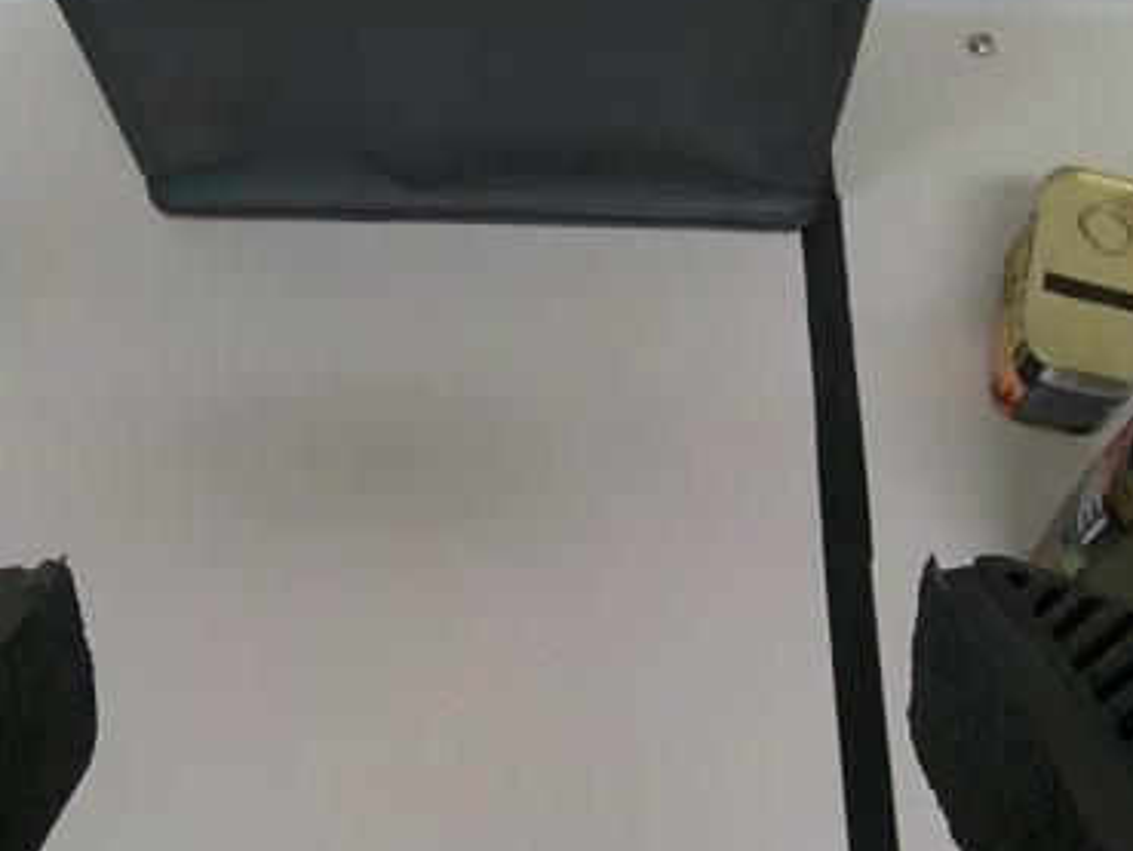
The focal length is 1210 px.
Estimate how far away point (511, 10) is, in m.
0.441
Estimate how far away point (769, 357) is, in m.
0.516
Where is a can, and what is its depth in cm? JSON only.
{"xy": [1088, 271], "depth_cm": 48.1}
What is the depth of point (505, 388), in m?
0.508
